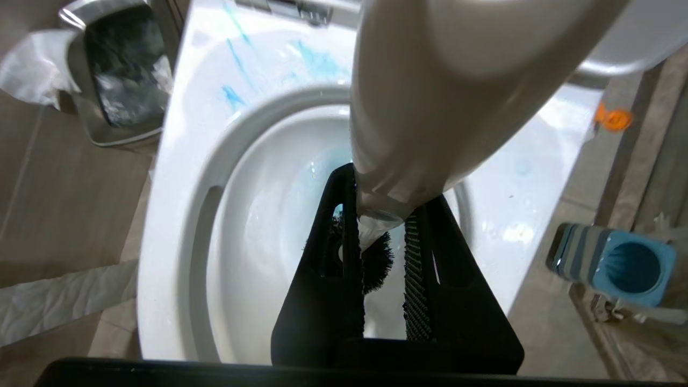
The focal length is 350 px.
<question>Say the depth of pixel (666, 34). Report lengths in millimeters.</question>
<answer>227 mm</answer>
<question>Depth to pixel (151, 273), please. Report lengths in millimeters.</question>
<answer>352 mm</answer>
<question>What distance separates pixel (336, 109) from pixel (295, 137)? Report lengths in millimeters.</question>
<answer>65 mm</answer>
